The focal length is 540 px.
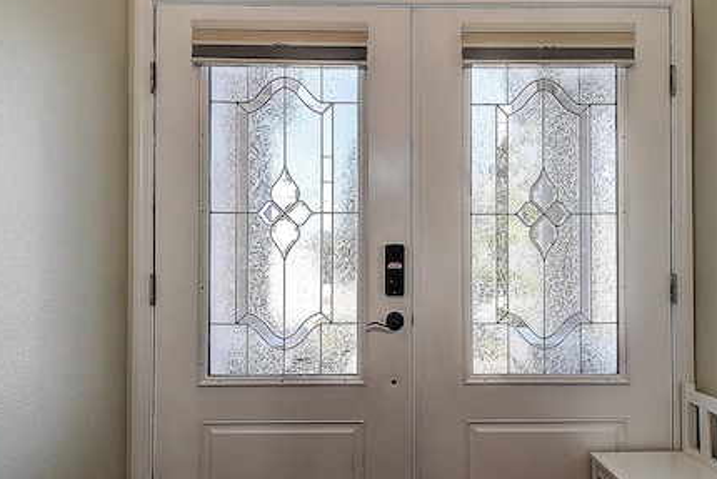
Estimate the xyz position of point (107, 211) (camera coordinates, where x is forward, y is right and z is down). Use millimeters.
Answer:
(1880, -833, -91)

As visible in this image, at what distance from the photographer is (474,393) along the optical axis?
1.89 m

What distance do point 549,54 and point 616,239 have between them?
71cm

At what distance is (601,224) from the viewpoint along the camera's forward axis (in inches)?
74.4

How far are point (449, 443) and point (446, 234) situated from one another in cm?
76

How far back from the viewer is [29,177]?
1.53 meters

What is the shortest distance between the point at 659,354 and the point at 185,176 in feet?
6.01

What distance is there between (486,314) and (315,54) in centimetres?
112

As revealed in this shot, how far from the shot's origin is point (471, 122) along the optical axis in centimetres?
194

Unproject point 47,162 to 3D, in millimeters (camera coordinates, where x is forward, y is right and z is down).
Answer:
(1608, -872, -213)

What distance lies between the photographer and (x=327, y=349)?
1.94 metres

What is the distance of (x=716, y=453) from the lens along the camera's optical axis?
1678 millimetres

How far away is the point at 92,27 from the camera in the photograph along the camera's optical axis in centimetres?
184

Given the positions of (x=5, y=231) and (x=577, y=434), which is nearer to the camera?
(x=5, y=231)

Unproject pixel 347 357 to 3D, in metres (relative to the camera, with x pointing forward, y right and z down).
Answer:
(1.94, -0.03, 0.43)

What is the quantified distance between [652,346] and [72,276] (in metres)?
1.95

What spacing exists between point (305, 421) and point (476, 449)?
63cm

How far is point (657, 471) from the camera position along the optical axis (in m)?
1.63

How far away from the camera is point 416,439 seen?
6.23 feet

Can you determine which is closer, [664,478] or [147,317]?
[664,478]

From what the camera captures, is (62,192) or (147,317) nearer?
(62,192)
